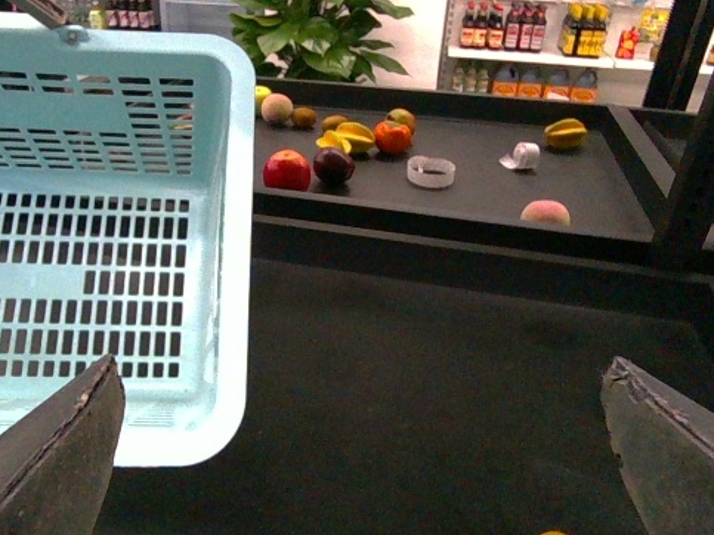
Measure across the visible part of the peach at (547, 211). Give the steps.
Physical size ≈ 7.4 cm
Endpoints: (524, 209), (570, 214)
Size in the image = sqrt((570 - 524)^2 + (214 - 209)^2) = 46 px
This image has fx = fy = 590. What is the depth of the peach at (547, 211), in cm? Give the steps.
Depth = focal length * physical size / size in the image = 590 * 7.4 / 46 = 94.9 cm
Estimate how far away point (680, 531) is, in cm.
8.1
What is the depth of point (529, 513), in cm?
55.6
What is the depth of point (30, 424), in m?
0.081
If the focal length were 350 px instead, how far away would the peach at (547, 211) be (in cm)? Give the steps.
Depth = focal length * physical size / size in the image = 350 * 7.4 / 46 = 56.3 cm
